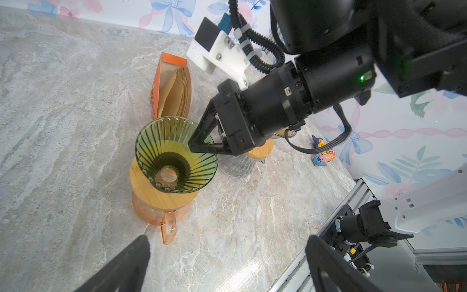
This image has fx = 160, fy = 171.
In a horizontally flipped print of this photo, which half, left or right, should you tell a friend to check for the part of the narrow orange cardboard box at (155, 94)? right
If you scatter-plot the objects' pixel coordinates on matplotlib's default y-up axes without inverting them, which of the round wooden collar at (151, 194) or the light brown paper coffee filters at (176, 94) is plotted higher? the round wooden collar
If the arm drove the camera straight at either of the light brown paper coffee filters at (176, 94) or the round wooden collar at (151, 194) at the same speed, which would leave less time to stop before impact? the round wooden collar
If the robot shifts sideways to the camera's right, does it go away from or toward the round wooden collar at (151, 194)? away from
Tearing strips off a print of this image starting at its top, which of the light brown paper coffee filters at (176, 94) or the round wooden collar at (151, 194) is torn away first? the light brown paper coffee filters
